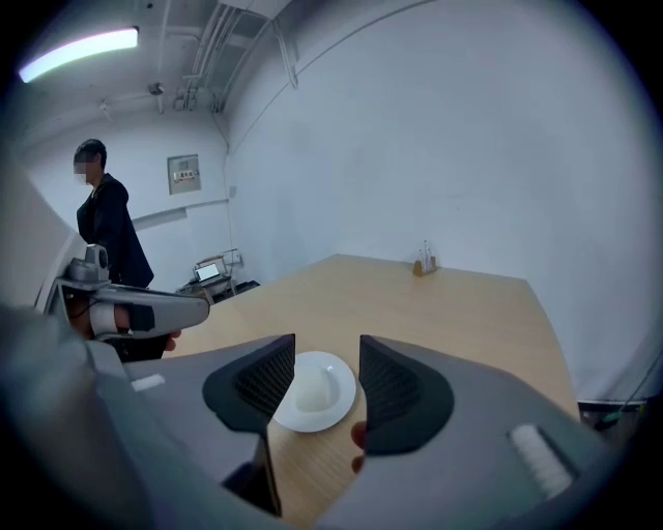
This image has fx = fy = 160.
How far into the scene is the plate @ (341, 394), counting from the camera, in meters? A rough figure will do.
0.21 m
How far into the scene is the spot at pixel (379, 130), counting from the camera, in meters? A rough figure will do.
0.58 m
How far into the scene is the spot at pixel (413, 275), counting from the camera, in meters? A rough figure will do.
0.58 m
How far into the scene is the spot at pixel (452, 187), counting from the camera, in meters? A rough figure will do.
0.49 m
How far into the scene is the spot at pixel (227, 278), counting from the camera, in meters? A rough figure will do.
1.69 m
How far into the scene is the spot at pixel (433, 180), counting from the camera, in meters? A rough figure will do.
0.52 m
